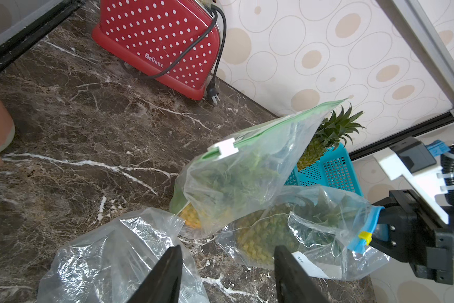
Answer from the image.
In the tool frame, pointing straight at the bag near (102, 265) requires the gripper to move down.
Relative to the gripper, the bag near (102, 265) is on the left.
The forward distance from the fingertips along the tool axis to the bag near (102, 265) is 9 centimetres.
